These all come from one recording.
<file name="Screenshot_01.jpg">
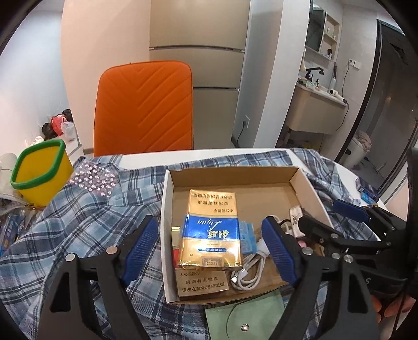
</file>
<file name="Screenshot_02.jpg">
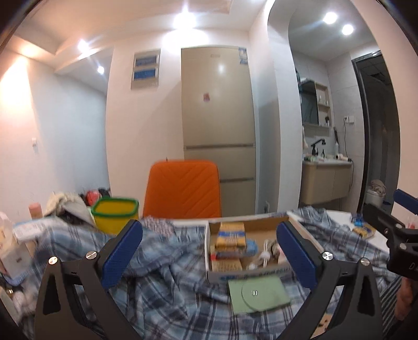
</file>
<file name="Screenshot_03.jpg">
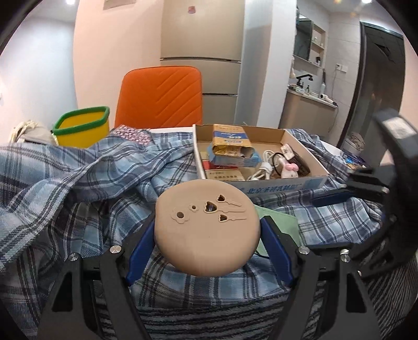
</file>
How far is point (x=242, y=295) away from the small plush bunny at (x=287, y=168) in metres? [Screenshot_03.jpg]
0.216 meters

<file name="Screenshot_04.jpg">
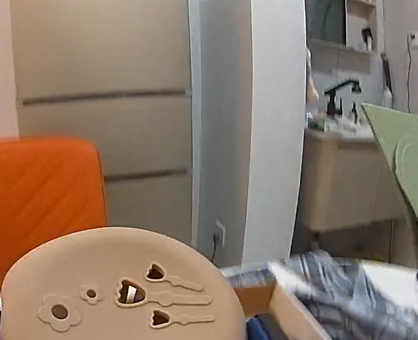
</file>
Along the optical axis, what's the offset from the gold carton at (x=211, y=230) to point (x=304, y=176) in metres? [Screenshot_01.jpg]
0.110 meters

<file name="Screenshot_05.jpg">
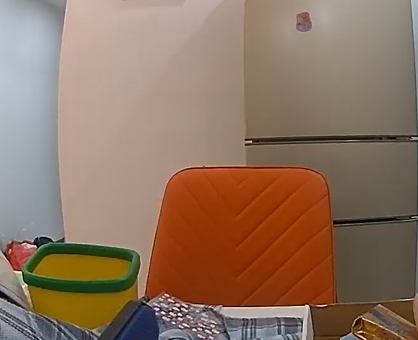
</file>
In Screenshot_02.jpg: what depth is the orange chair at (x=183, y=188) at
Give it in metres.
0.719 meters

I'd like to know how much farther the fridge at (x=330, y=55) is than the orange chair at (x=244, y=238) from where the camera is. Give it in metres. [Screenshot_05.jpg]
0.335 meters

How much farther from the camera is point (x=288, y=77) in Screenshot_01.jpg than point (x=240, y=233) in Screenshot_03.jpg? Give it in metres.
0.789 meters

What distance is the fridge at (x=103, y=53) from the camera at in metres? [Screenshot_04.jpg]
0.993 meters

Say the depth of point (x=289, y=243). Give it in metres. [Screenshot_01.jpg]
0.080 meters

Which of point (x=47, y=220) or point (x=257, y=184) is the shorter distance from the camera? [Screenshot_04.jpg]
Point (x=47, y=220)

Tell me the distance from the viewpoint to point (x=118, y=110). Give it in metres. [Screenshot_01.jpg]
0.444 meters

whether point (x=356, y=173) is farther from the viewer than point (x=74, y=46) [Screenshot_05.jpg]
Nope

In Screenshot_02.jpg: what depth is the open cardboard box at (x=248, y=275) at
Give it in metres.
0.234 meters

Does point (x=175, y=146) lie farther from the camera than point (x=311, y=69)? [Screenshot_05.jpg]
Yep

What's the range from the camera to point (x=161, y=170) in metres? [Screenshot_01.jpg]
0.289 meters

